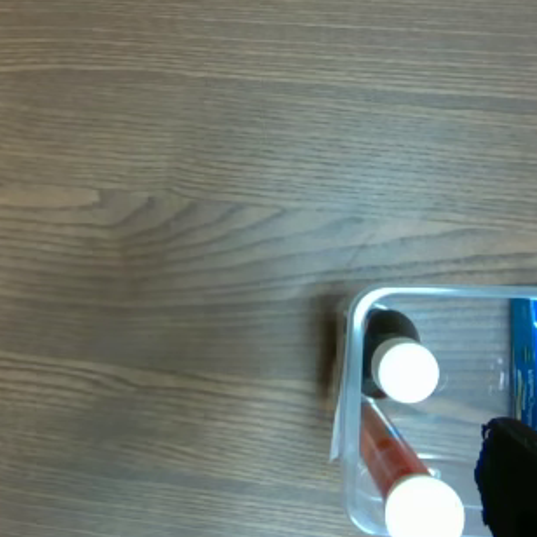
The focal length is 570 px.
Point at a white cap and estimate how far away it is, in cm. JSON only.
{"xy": [422, 499], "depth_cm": 25.0}
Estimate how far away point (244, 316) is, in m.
0.40
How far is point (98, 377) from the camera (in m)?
0.40
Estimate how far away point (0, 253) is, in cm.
40.7
